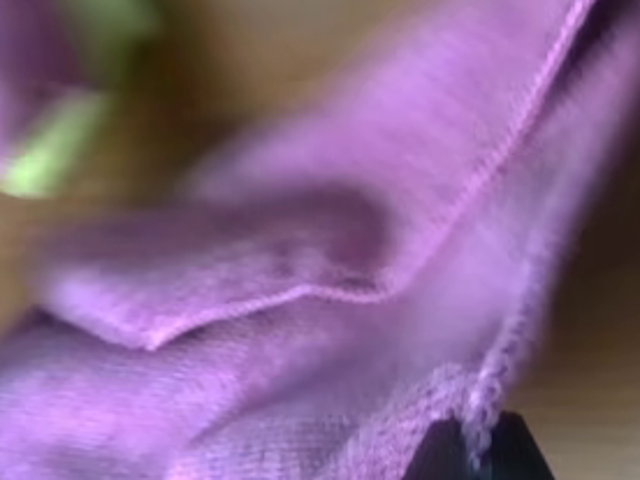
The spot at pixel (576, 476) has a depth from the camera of 198 mm.
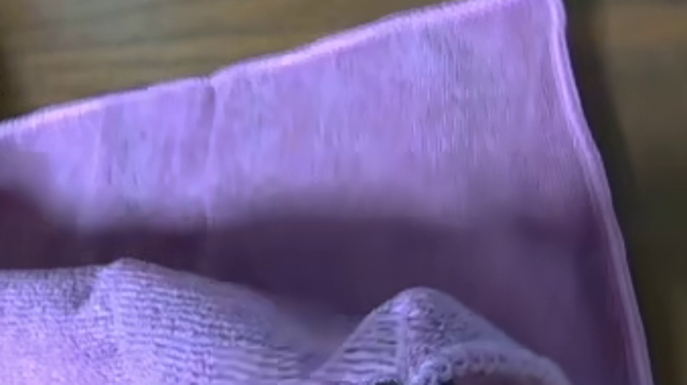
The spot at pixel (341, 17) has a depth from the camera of 232 mm.
